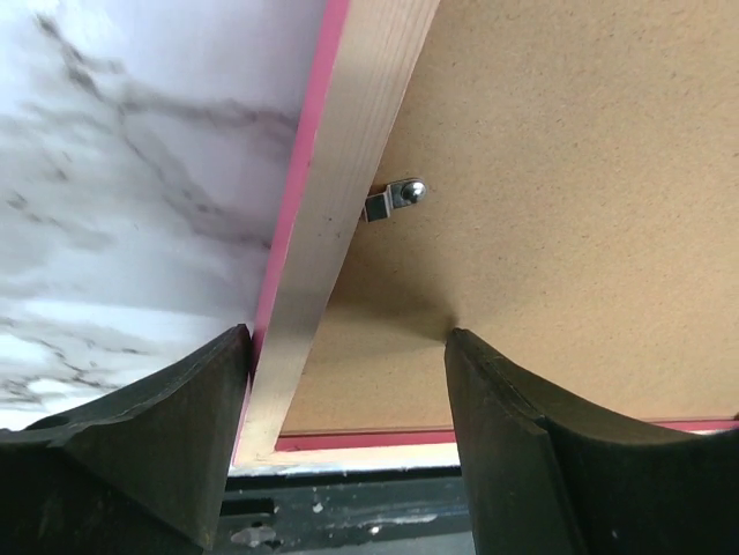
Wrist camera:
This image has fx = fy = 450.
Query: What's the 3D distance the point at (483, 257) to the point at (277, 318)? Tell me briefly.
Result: Roughly 6.4 centimetres.
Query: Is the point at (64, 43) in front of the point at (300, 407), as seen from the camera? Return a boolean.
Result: true
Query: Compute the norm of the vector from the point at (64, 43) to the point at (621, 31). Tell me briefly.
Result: Around 11.9 centimetres.
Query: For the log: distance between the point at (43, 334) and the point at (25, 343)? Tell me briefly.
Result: Around 0.8 centimetres.
